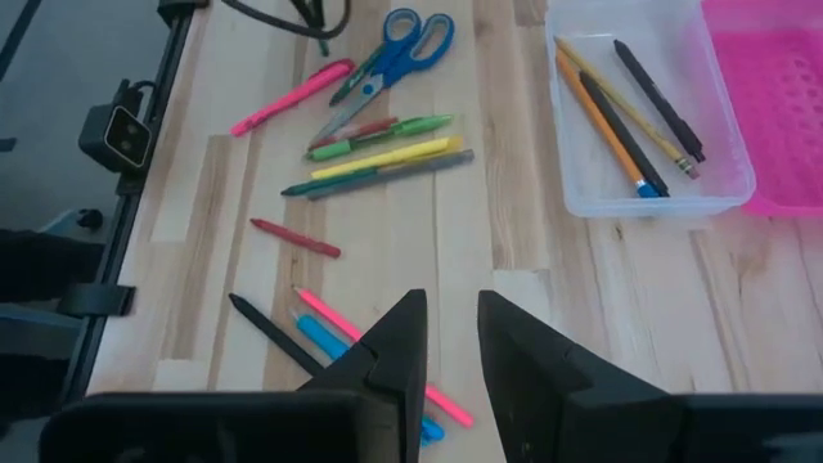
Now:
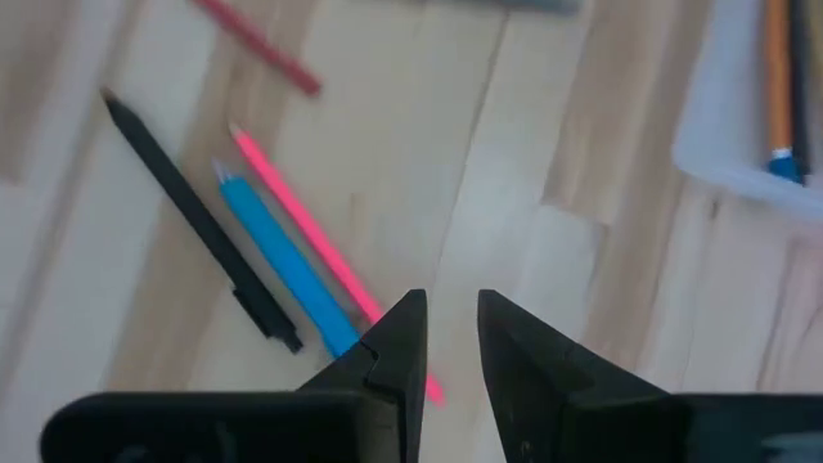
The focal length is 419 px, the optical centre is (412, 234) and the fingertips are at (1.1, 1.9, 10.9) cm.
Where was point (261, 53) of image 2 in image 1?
[304, 245]
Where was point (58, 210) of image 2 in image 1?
[213, 367]
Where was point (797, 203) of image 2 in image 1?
[675, 208]
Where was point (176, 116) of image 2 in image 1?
[267, 294]
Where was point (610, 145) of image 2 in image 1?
[526, 221]
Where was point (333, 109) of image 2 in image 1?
[351, 261]
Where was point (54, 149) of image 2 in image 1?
[208, 334]
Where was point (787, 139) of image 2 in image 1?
[639, 173]
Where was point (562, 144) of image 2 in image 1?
[494, 232]
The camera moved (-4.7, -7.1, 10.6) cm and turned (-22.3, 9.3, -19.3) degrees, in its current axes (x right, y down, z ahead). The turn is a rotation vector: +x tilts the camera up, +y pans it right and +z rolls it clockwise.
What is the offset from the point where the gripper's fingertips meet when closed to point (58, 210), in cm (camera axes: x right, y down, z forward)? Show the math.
In image 1: (213, 367)
Lens distortion: small
With the camera's turn undone = (213, 367) rotated by (22.3, -9.3, 19.3) degrees = (118, 116)
Disparity in y = 116 - 210 = -94 px
Pixels from centre = 116 - 234 = -118 px
Depth = (focal length * move down - pixels from centre * move ahead) / disparity = (419 * (-7.1) - (-118) * 10.6) / (-94) = (-2974.9 - (-1250.8)) / (-94) = -1724.1 / (-94) = 18.3 cm
Right of the camera ≈ -15.7 cm
Down from the camera ≈ -1.1 cm
Offset = (right, down, depth) - fingertips = (-15.7, -1.1, 18.3) - (1.1, 1.9, 10.9) = (-16.8, -3.0, 7.4) cm
Between the fingers? no
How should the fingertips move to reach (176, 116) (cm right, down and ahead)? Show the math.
In image 1: (267, 294)
Lens distortion: small
With the camera's turn undone = (267, 294) rotated by (22.3, -9.3, 19.3) degrees = (193, 58)
Disparity in y = 58 - 116 = -58 px
Pixels from centre = 58 - 234 = -176 px
Depth = (focal length * move down - pixels from centre * move ahead) / disparity = (419 * (-7.1) - (-176) * 10.6) / (-58) = (-2974.9 - (-1865.6)) / (-58) = -1109.3 / (-58) = 19.1 cm
Right of the camera = (x - centre x) * depth / focal length = (176 - 412) * 19.1 / 419 = -10.8 cm
Down from the camera = (y - centre y) * depth / focal length = (116 - 234) * 19.1 / 419 = -5.4 cm
Offset = (right, down, depth) - fingertips = (-10.8, -5.4, 19.1) - (1.1, 1.9, 10.9) = (-11.9, -7.3, 8.2) cm
Between the fingers? no
